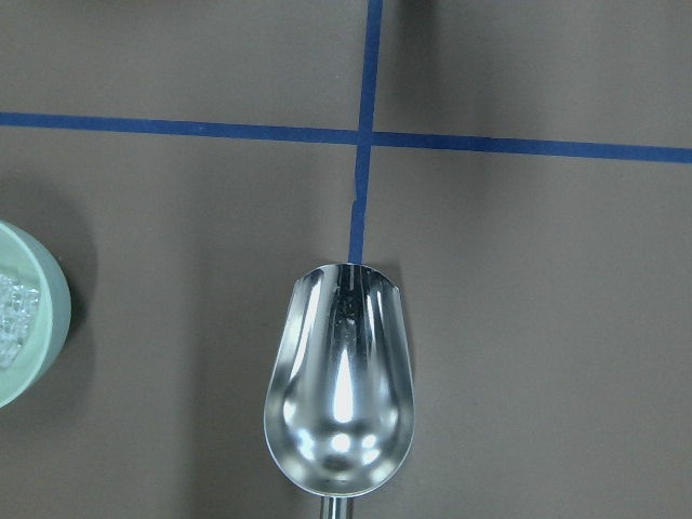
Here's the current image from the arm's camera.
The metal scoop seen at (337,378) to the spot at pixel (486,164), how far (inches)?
7.1 in

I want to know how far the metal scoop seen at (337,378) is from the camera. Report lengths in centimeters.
33.1 cm

